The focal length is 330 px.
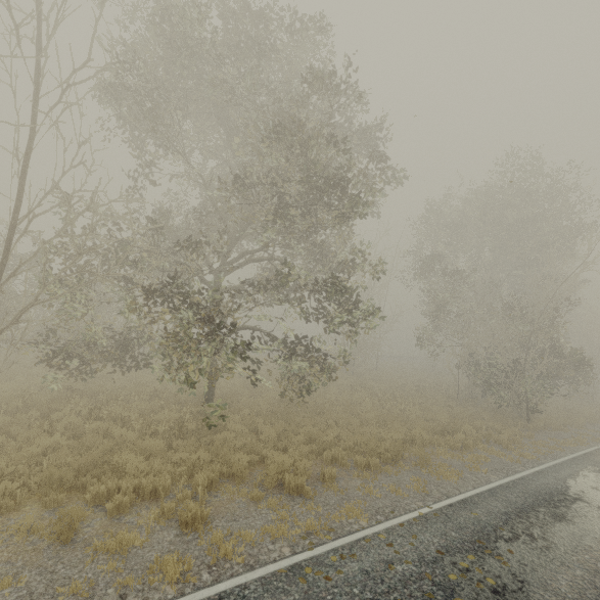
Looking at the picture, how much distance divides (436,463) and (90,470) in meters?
10.3

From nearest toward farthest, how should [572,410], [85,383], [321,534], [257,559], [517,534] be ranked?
[257,559], [321,534], [517,534], [85,383], [572,410]

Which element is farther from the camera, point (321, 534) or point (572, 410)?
point (572, 410)

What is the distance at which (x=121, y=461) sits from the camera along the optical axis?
7937mm

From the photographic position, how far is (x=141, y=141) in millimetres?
13300

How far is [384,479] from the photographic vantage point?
31.2 feet

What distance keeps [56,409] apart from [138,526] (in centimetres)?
715

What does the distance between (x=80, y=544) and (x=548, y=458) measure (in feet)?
51.5

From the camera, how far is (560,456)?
43.9ft

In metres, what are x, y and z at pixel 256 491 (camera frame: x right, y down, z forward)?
(-1.01, 4.48, 7.80)

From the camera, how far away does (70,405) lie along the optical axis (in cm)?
1144

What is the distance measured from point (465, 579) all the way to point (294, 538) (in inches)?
119

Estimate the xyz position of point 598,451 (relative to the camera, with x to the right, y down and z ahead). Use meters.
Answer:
(13.34, 6.74, 14.29)

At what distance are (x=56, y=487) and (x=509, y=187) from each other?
978 inches

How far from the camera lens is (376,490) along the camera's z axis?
8757 millimetres

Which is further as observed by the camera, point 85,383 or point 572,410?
point 572,410

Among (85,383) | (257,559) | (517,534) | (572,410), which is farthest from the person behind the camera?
(572,410)

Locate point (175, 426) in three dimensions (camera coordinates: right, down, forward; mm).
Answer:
(-4253, 4341, 11447)

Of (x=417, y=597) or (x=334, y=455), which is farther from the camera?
(x=334, y=455)

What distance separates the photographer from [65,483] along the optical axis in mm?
7221

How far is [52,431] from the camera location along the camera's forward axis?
1003cm

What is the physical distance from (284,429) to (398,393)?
11.4 m

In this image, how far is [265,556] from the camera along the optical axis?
5.91 meters
